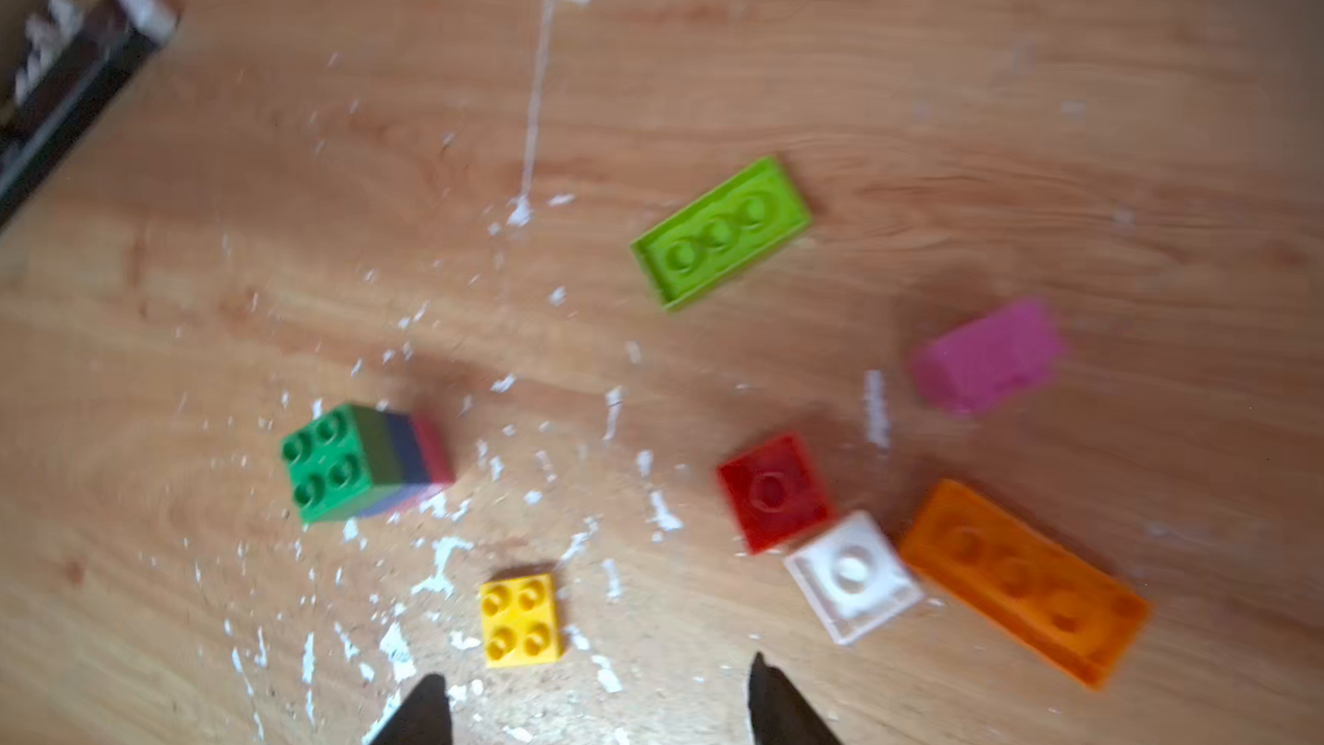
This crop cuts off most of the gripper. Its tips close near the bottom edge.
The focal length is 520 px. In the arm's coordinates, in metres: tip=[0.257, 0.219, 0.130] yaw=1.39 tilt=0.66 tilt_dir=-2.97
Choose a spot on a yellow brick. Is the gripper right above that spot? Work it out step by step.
Yellow brick: pixel (521, 621)
Where the gripper would land: (680, 585)
Error right in the image: about -0.063 m
Error up in the image: about -0.015 m
Image right, in the arm's axes = (cos(yaw), sin(yaw)) = (cos(1.39), sin(1.39)) = (0.180, 0.984)
Image up, in the arm's axes = (-sin(yaw), cos(yaw)) = (-0.984, 0.180)
Move = error right * image right + error up * image up = -0.063 * (0.180, 0.984) + (-0.015) * (-0.984, 0.180) = (0.003, -0.065) m
Goal = tip + move = (0.257, 0.219) + (0.003, -0.065) = (0.260, 0.154) m
Distance to move = sqrt(0.003^2 + (-0.065)^2) = 0.065 m
Lined up (within 0.02 m)? 0.065 >= 0.02, so no
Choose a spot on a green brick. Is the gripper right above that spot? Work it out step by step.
Green brick: pixel (329, 462)
Where the gripper would land: (680, 585)
Error right in the image: about -0.119 m
Error up in the image: about 0.043 m
Image right, in the arm's axes = (cos(yaw), sin(yaw)) = (cos(1.39), sin(1.39)) = (0.180, 0.984)
Image up, in the arm's axes = (-sin(yaw), cos(yaw)) = (-0.984, 0.180)
Move = error right * image right + error up * image up = -0.119 * (0.180, 0.984) + 0.043 * (-0.984, 0.180) = (-0.064, -0.109) m
Goal = tip + move = (0.257, 0.219) + (-0.064, -0.109) = (0.193, 0.110) m
Distance to move = sqrt((-0.064)^2 + (-0.109)^2) = 0.126 m
Lined up (within 0.02 m)? 0.126 >= 0.02, so no
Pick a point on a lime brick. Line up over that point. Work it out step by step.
Lime brick: pixel (722, 227)
Where the gripper would land: (680, 585)
Error right in the image: about 0.021 m
Error up in the image: about 0.135 m
Image right, in the arm's axes = (cos(yaw), sin(yaw)) = (cos(1.39), sin(1.39)) = (0.180, 0.984)
Image up, in the arm's axes = (-sin(yaw), cos(yaw)) = (-0.984, 0.180)
Move = error right * image right + error up * image up = 0.021 * (0.180, 0.984) + 0.135 * (-0.984, 0.180) = (-0.129, 0.045) m
Goal = tip + move = (0.257, 0.219) + (-0.129, 0.045) = (0.128, 0.264) m
Distance to move = sqrt((-0.129)^2 + 0.045^2) = 0.137 m
Lined up before moving (within 0.02 m)? 0.137 >= 0.02, so no
